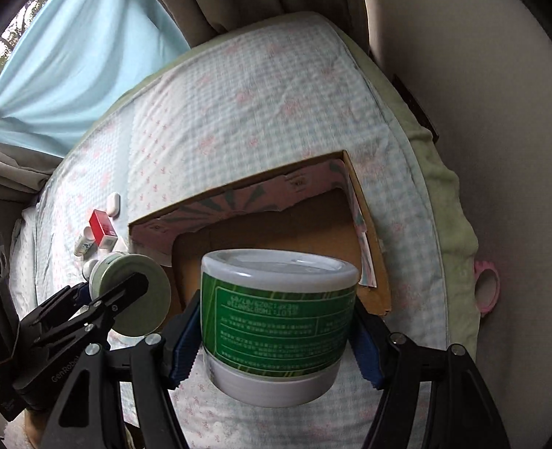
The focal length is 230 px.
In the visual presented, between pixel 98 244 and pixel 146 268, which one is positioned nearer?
pixel 146 268

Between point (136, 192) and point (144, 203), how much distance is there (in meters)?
0.045

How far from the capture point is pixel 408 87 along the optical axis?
1.565ft

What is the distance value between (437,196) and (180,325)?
1.148 ft

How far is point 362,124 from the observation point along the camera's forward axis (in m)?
0.316

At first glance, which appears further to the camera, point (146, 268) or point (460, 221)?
point (460, 221)

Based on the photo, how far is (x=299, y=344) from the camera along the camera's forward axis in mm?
66

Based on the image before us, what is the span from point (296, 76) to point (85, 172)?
2.329ft

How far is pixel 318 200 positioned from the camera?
308 mm

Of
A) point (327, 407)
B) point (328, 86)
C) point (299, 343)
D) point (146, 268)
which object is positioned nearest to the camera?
point (299, 343)

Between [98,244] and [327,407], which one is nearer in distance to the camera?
[327,407]

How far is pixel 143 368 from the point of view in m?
0.052

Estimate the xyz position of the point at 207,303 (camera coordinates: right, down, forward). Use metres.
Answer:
(-0.025, 0.028, 0.075)

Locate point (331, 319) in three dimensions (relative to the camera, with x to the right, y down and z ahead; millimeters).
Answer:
(19, 32, 70)

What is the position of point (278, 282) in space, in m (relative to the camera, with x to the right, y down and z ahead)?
(0.001, 0.017, 0.065)

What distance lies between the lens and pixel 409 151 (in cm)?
28.3

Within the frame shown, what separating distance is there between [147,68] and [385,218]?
1044 millimetres

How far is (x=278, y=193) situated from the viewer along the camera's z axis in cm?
27.0

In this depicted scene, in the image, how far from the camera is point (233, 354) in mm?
68

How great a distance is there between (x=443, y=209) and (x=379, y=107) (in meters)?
0.192

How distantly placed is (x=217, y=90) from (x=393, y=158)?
37.9 centimetres

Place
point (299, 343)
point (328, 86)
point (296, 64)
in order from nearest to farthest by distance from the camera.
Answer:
point (299, 343)
point (328, 86)
point (296, 64)

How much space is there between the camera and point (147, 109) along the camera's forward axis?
1.582ft
